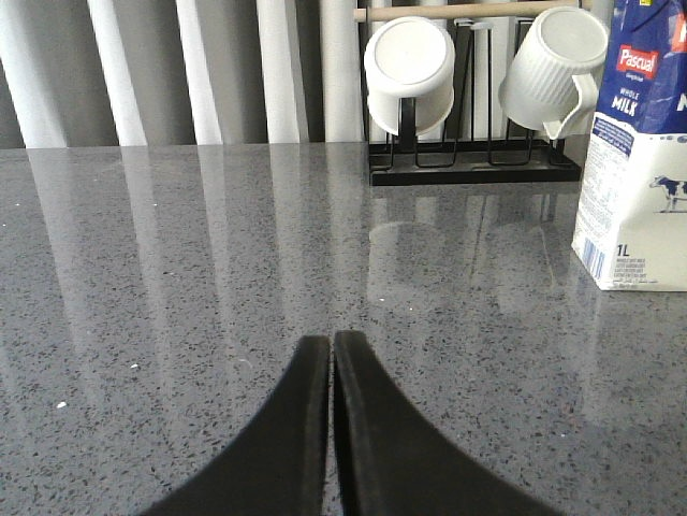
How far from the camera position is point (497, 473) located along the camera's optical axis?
0.732 ft

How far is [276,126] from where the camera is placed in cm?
75.5

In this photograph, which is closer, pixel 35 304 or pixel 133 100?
pixel 35 304

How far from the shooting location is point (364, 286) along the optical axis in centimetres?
37.3

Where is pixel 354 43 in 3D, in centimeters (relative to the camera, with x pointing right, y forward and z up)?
(1.4, 68.7, 24.8)

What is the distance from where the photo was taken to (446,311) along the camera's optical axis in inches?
13.31

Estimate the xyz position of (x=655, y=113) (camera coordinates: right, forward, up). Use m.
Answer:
(0.175, 0.298, 0.068)

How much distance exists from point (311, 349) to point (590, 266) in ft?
1.04

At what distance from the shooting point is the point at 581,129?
51.7 centimetres

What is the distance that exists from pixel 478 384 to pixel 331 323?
3.91 inches

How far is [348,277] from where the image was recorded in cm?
38.5

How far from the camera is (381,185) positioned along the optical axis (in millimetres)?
571

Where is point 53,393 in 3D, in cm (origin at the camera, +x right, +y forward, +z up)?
(-15.6, 28.4, -8.5)

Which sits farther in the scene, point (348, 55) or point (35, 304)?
point (348, 55)

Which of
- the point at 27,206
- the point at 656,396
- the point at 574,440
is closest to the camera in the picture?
the point at 574,440

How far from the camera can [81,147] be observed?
0.78m

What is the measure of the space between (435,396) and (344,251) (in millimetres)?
179

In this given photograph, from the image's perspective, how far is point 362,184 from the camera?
0.58 metres

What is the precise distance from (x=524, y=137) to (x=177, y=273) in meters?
0.48

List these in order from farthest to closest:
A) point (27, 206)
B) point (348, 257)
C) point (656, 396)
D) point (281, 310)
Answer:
point (27, 206) > point (348, 257) > point (281, 310) > point (656, 396)

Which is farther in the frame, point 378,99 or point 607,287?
point 378,99

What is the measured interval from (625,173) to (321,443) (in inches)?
12.13

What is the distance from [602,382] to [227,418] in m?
0.19
